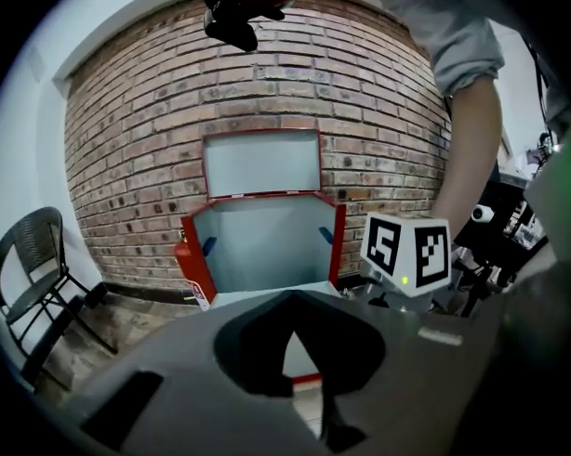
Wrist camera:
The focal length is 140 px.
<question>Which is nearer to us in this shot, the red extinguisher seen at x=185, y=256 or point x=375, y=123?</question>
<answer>red extinguisher seen at x=185, y=256</answer>
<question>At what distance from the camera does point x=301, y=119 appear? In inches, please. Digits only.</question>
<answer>15.0</answer>
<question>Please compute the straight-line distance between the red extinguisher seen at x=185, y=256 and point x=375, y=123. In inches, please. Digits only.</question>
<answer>31.2</answer>
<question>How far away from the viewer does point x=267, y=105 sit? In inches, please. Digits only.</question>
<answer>13.8</answer>
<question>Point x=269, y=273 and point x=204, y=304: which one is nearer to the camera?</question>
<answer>point x=204, y=304</answer>
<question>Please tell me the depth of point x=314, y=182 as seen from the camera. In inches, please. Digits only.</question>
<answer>17.5</answer>
